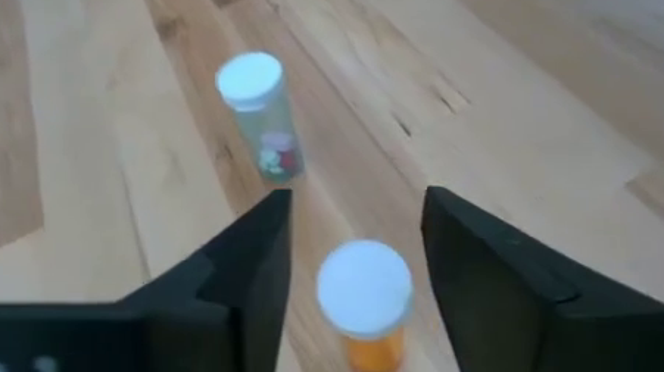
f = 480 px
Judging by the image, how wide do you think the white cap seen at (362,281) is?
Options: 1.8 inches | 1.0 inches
1.0 inches
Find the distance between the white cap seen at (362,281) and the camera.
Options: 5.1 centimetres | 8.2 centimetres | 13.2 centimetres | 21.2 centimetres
13.2 centimetres
